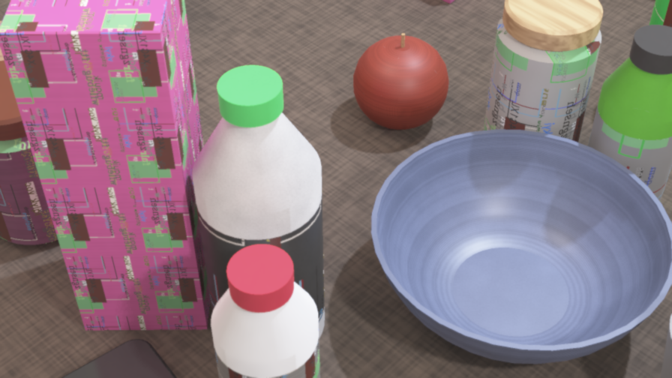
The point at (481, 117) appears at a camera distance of 69.8 centimetres.
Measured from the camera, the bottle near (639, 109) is 55.3 centimetres away.
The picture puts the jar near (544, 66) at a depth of 56.8 centimetres.
